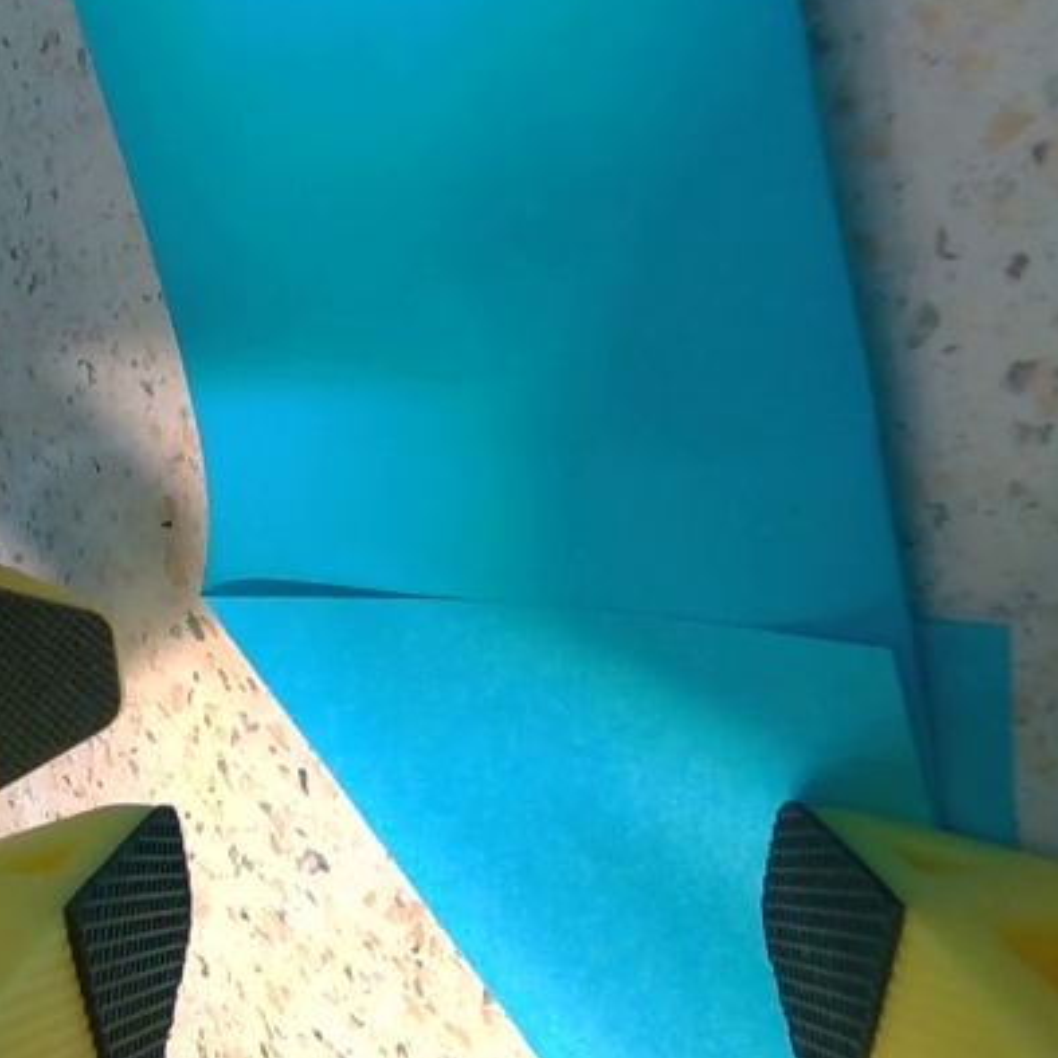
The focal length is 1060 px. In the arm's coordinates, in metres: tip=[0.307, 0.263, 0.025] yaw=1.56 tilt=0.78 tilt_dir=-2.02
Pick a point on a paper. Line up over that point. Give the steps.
Paper: pixel (573, 777)
Spot straight below the gripper: (606, 783)
Error right in the picture ≈ -0.004 m
Error up in the picture ≈ -0.001 m
Picture right, in the arm's axes = (cos(yaw), sin(yaw)) = (cos(1.56), sin(1.56)) = (0.011, 1.000)
Picture up, in the arm's axes = (-sin(yaw), cos(yaw)) = (-1.000, 0.011)
Move = error right × picture right + error up × picture up = -0.004 × (0.011, 1.000) + (-0.001) × (-1.000, 0.011) = (0.001, -0.004) m
New position = tip + move = (0.307, 0.263) + (0.001, -0.004) = (0.308, 0.259) m
Length of the move = √(0.001² + (-0.004)²) = 0.004 m
Lined up before the move (within 0.02 m)? 0.004 < 0.02, so yes
